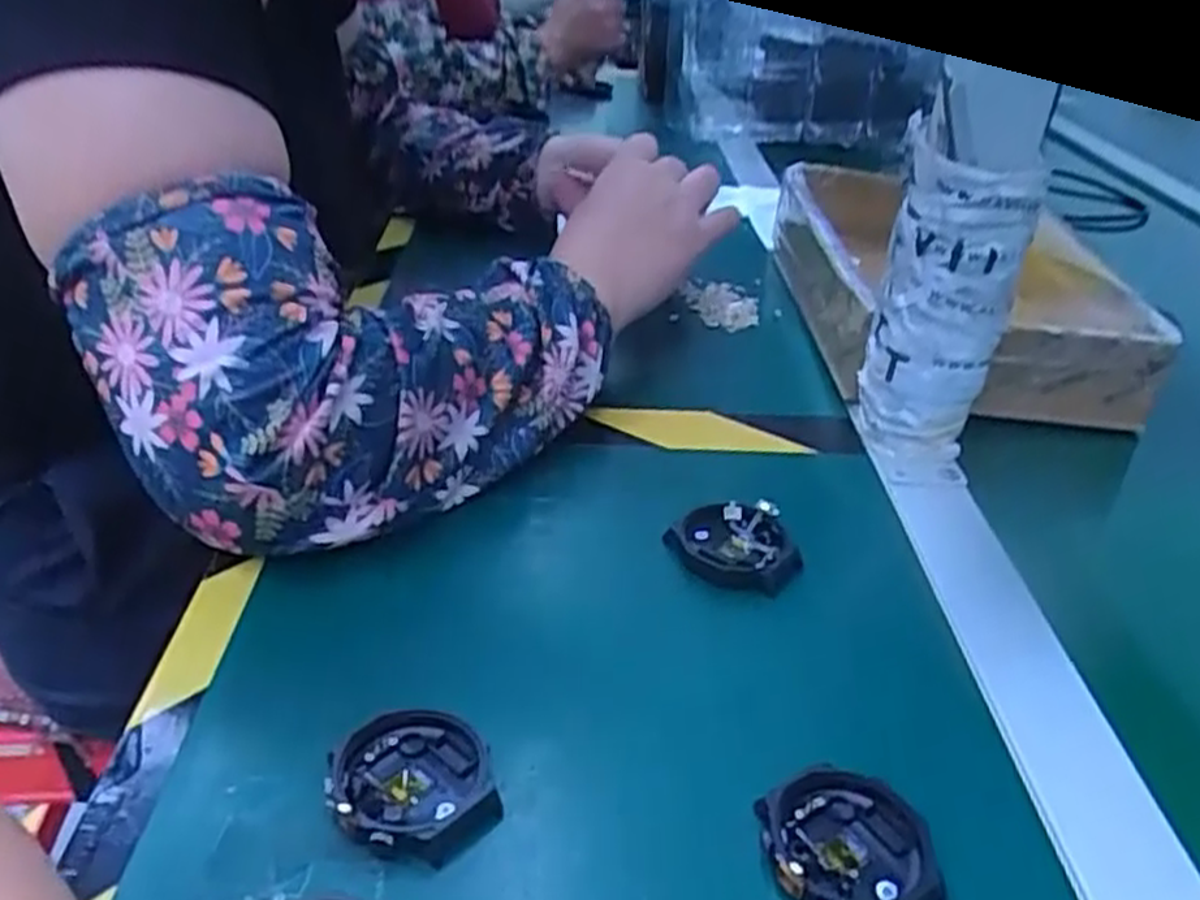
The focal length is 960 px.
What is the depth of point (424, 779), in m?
0.30
